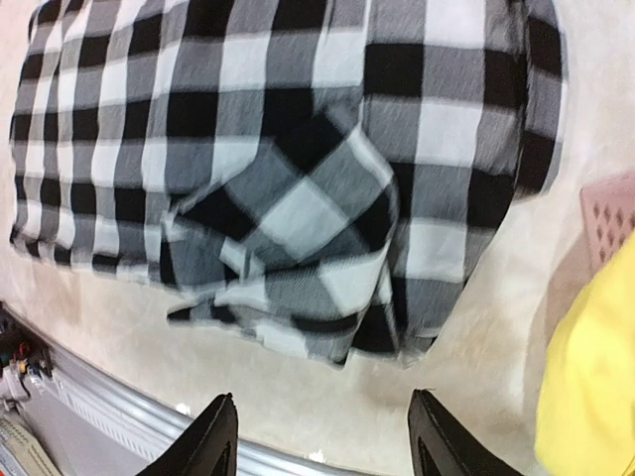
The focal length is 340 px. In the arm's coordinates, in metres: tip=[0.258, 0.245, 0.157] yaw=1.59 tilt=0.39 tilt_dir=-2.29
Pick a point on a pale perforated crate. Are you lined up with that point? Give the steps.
Pale perforated crate: pixel (607, 200)
Going straight down, the gripper lands at: (372, 300)
Offset right in the picture ≈ 0.144 m
Offset up in the picture ≈ 0.059 m
Picture right, in the arm's axes = (cos(yaw), sin(yaw)) = (cos(1.59), sin(1.59)) = (-0.019, 1.000)
Picture up, in the arm's axes = (-sin(yaw), cos(yaw)) = (-1.000, -0.019)
Move = offset right × picture right + offset up × picture up = 0.144 × (-0.019, 1.000) + 0.059 × (-1.000, -0.019) = (-0.062, 0.143) m
New position = tip + move = (0.258, 0.245) + (-0.062, 0.143) = (0.196, 0.388) m
Distance to move = √((-0.062)² + 0.143²) = 0.156 m
Lined up (within 0.02 m)? 0.156 ≥ 0.02, so no
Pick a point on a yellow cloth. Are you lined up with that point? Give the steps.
Yellow cloth: pixel (585, 430)
Going straight down, the gripper lands at: (372, 300)
Offset right in the picture ≈ 0.135 m
Offset up in the picture ≈ -0.066 m
Picture right, in the arm's axes = (cos(yaw), sin(yaw)) = (cos(1.59), sin(1.59)) = (-0.019, 1.000)
Picture up, in the arm's axes = (-sin(yaw), cos(yaw)) = (-1.000, -0.019)
Move = offset right × picture right + offset up × picture up = 0.135 × (-0.019, 1.000) + (-0.066) × (-1.000, -0.019) = (0.063, 0.136) m
New position = tip + move = (0.258, 0.245) + (0.063, 0.136) = (0.321, 0.381) m
Distance to move = √(0.063² + 0.136²) = 0.150 m
Lined up (within 0.02 m)? 0.150 ≥ 0.02, so no
